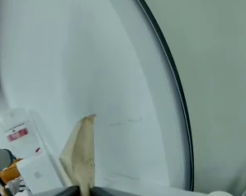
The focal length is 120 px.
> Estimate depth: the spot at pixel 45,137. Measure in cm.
Its depth is about 85.6 cm.
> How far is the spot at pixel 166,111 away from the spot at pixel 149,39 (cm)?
Straight line: 20.3 cm.
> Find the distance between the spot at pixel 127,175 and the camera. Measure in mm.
Looks like 361 mm.
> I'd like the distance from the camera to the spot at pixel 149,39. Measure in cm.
I'd estimate 35.8 cm.
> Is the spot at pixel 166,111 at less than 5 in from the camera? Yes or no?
no
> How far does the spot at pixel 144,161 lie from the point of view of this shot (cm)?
Its depth is about 31.1 cm.
